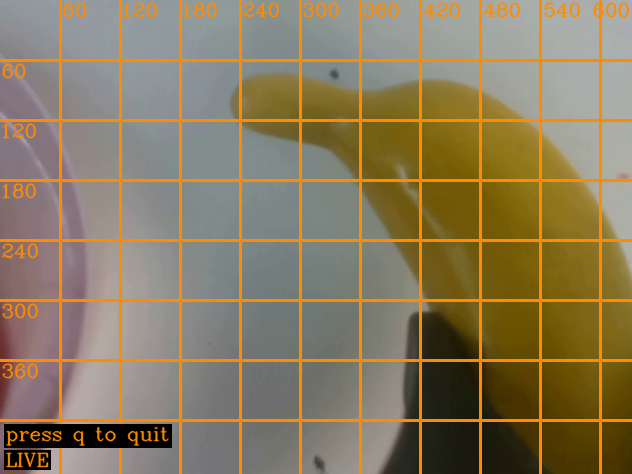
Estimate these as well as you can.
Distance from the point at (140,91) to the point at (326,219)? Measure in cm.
8.0 cm
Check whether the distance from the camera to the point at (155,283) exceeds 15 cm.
Yes
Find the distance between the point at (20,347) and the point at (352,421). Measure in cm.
10.8 cm
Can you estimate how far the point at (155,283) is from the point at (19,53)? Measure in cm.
9.9 cm
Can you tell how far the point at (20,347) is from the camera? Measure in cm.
19.4 cm
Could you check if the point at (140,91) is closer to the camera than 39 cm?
Yes
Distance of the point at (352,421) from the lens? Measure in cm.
18.7 cm
